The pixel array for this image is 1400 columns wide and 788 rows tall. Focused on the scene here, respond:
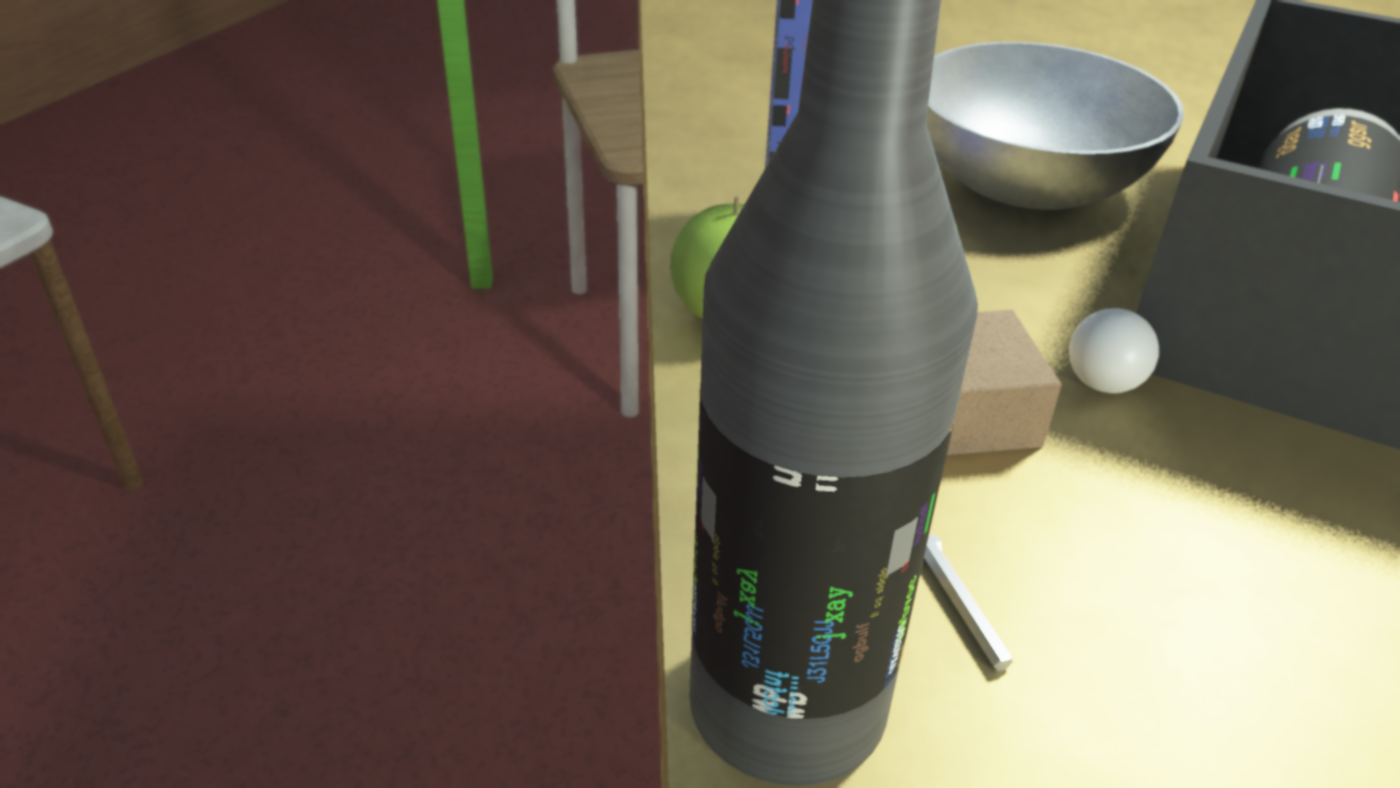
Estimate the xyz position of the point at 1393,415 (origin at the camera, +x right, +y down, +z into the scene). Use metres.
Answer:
(0.335, 0.010, 0.548)

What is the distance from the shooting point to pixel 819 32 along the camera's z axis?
0.863ft

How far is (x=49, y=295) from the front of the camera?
150.4 centimetres

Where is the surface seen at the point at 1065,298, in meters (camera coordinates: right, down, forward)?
(0.210, -0.055, 0.651)

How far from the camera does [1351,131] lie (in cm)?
63.5

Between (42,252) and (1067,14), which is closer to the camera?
(1067,14)

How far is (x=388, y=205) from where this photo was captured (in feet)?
7.917

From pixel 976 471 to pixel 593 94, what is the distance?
4.559 feet

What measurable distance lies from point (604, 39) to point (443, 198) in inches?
37.45

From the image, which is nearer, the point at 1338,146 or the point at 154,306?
the point at 1338,146

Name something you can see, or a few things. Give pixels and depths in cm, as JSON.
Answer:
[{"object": "ball", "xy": [1113, 350], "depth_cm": 55.6}]

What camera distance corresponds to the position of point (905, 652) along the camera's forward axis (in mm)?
451

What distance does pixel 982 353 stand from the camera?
540mm

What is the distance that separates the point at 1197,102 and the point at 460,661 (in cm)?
110.1

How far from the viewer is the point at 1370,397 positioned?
548 millimetres

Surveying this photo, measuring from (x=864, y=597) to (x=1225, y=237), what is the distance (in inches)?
12.24

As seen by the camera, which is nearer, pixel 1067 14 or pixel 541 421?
pixel 1067 14

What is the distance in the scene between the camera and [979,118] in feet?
2.594
